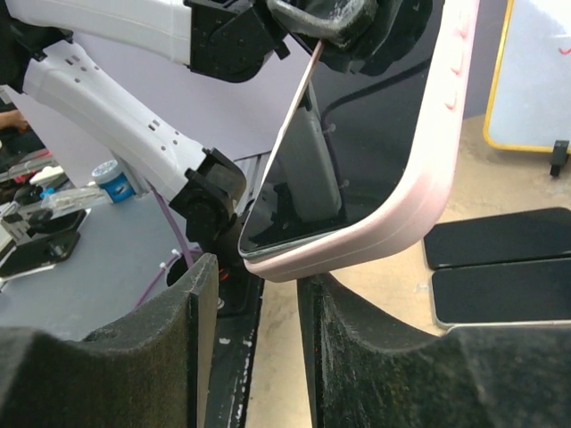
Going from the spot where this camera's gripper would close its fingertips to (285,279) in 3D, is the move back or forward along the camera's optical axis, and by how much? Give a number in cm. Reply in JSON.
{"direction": "back", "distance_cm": 3.5}

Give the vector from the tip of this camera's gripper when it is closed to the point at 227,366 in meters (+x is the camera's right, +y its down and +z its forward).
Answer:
(-0.049, 0.142, 0.249)

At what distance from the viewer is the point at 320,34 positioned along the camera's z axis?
6.41 inches

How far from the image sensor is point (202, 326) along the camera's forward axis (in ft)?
0.326

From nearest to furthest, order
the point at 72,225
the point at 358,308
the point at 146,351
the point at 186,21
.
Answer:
the point at 146,351 < the point at 358,308 < the point at 186,21 < the point at 72,225

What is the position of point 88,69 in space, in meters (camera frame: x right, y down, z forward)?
(-0.208, -0.152, 0.397)

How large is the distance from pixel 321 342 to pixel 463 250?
383mm

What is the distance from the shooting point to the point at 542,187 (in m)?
0.469

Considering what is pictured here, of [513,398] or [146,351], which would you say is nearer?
[513,398]

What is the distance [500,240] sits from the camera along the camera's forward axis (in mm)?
417

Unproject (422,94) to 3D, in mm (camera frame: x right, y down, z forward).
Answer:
(30, -27, 88)

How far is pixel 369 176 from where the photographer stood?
89 mm

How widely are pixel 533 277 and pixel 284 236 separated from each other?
0.355 meters

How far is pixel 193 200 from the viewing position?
0.433 m

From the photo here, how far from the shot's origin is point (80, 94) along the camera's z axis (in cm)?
38.4

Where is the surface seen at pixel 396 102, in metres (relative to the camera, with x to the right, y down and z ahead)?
(0.027, -0.027, 0.095)

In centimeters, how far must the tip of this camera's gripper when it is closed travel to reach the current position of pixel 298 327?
28.7

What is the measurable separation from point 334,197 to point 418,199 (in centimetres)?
2.4

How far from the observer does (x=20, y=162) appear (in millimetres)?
1426

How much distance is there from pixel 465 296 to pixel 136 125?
375 millimetres

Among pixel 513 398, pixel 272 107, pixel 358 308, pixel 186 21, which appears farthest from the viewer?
pixel 272 107

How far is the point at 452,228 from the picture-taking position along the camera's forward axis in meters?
0.452

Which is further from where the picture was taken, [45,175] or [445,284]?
[45,175]

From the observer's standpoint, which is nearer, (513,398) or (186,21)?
(513,398)

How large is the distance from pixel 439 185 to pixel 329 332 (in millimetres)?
36

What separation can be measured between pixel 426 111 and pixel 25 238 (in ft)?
3.064

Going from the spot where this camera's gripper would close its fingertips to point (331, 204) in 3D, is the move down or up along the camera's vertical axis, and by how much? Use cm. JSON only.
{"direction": "up", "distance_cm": 2.0}
